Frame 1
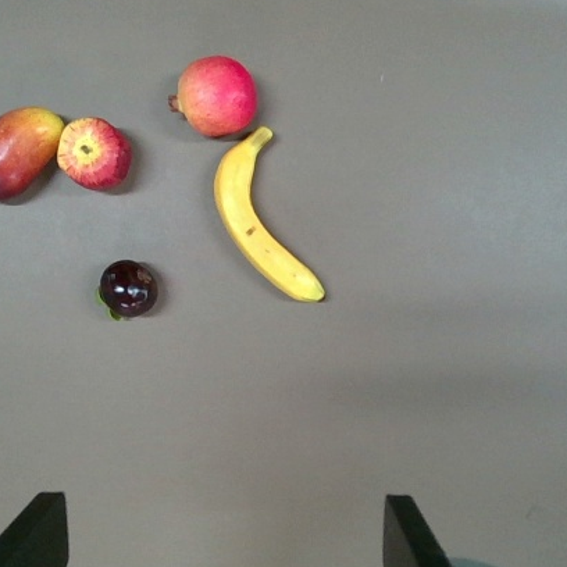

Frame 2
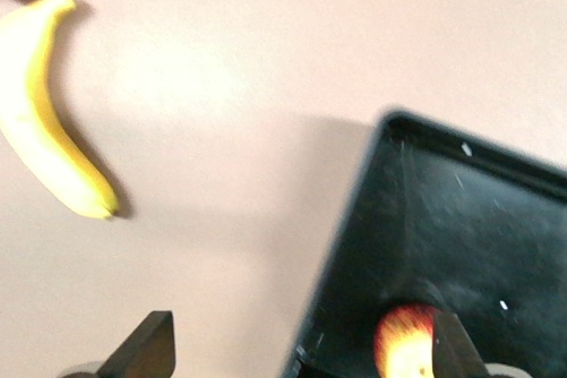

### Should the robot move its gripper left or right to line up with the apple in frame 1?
Left.

